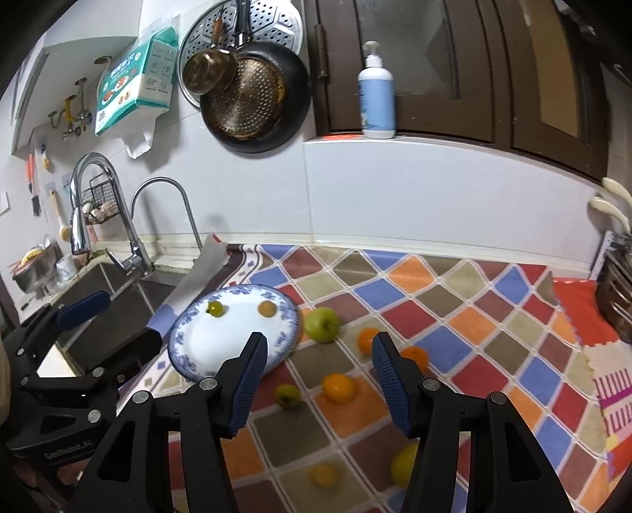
Which one is closer to the lens, the spot at pixel (233, 379) or the spot at pixel (174, 201), in this image? spot at pixel (233, 379)
Depth to the spot at pixel (155, 326), please. (Unit: inches) Number only. 15.0
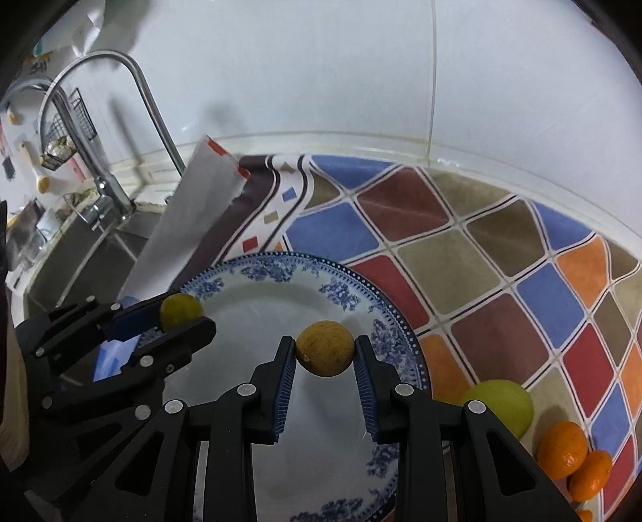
Depth to the spot at pixel (447, 202), please. (Unit: inches) Number only. 7.8
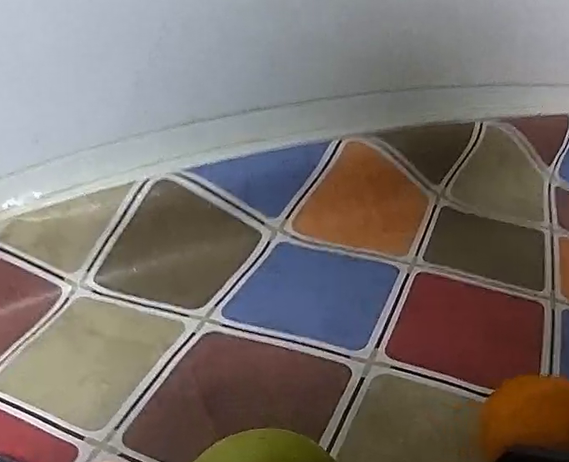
Depth to the spot at pixel (159, 80), please. (Unit: inches) Number only. 10.3
